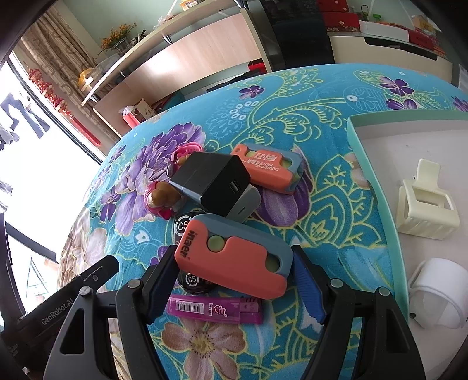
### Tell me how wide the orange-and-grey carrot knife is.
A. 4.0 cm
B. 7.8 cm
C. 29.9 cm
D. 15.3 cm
A

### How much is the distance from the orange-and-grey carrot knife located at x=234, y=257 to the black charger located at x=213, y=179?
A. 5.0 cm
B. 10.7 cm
A

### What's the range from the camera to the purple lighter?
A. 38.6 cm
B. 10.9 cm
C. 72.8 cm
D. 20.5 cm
B

